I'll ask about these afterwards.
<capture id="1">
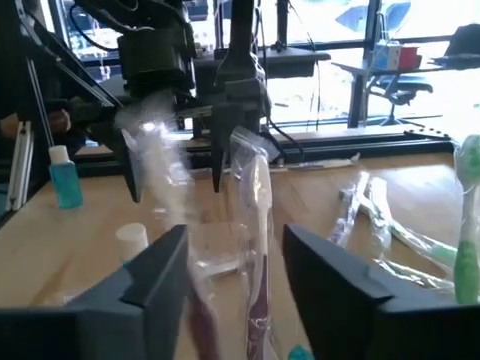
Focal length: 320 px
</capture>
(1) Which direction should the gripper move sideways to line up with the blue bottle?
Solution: left
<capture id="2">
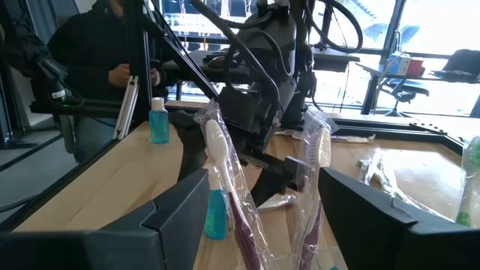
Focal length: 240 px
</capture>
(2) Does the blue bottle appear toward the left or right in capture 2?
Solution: left
